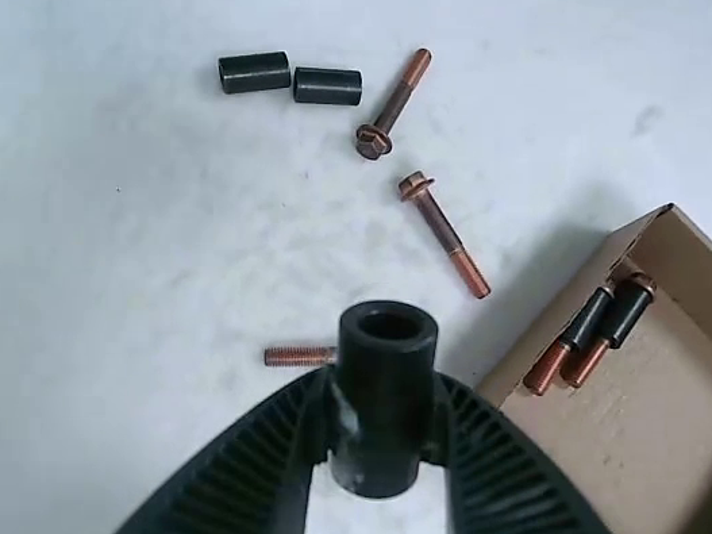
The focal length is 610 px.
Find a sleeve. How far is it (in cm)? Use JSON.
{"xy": [387, 349], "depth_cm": 11.1}
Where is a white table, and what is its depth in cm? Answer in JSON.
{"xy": [118, 234], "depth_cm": 28.2}
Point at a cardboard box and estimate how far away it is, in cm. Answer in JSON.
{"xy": [670, 437], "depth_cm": 32.9}
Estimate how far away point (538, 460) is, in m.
0.100
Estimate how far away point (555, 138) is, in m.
0.349
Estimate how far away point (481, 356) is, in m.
0.314
